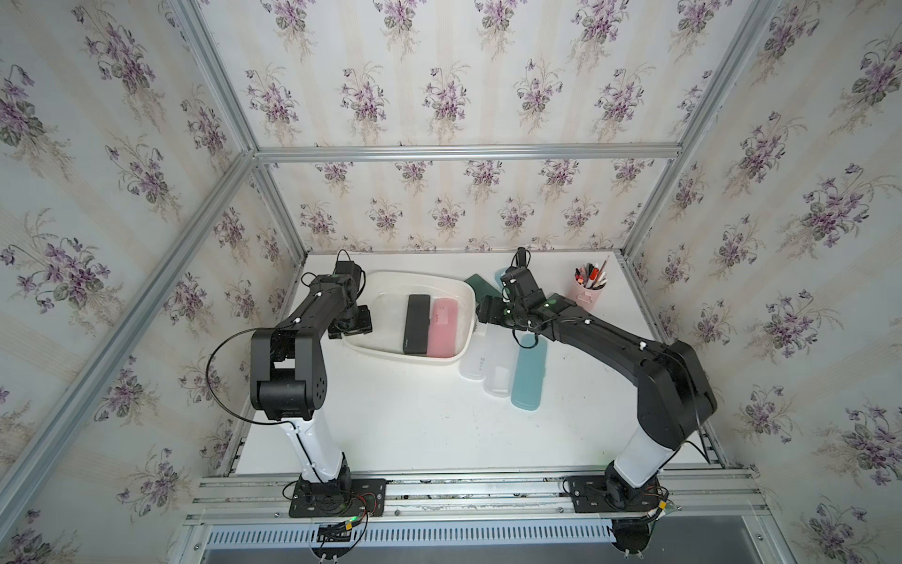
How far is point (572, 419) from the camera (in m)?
0.866
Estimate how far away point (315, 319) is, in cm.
56.3
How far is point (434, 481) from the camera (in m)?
0.776
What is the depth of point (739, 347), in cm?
81.9
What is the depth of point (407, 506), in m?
0.737
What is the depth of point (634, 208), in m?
1.156
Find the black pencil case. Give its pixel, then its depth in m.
(417, 323), 1.016 m
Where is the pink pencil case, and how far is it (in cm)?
(443, 318), 103.8 cm
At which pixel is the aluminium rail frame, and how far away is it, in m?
(422, 512), 0.735 m
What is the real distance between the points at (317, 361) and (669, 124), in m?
1.060
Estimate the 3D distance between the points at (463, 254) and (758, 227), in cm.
80.9
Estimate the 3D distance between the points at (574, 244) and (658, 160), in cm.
36.7
